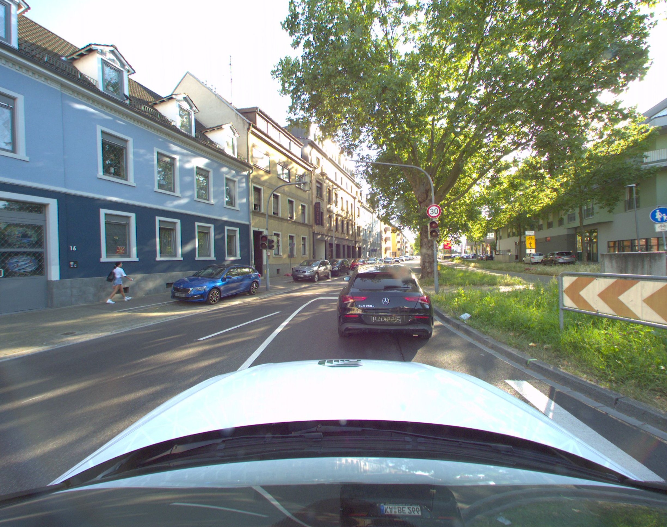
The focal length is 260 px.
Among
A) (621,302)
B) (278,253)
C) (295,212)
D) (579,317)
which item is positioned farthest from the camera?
(295,212)

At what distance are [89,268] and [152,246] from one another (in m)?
2.65

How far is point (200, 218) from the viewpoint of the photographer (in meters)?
15.2

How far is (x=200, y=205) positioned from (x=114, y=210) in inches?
175

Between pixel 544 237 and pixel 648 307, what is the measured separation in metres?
51.4

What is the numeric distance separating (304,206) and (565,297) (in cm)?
2511

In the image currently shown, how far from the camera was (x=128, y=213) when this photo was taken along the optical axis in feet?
38.1

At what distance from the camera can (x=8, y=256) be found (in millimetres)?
8514

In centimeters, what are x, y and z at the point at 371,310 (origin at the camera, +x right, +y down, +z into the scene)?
(63, 77, 440)

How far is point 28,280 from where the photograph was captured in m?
8.93

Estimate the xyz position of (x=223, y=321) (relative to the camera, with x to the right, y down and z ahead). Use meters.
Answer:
(-3.00, 1.56, 7.22)

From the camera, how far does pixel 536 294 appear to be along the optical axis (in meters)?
6.72

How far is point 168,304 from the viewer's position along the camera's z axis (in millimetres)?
10155

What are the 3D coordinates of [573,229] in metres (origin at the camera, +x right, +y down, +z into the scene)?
(32.96, -4.66, 35.85)

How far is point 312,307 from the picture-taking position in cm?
842

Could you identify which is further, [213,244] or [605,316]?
[213,244]

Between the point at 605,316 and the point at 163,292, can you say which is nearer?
the point at 605,316

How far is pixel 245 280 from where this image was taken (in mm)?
12245

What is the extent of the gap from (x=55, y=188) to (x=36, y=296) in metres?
3.74

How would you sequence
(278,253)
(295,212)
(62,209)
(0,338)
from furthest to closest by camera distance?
1. (295,212)
2. (278,253)
3. (62,209)
4. (0,338)

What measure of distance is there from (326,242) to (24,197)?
25.4m

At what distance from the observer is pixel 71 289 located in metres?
9.76

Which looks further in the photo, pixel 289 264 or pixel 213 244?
pixel 289 264
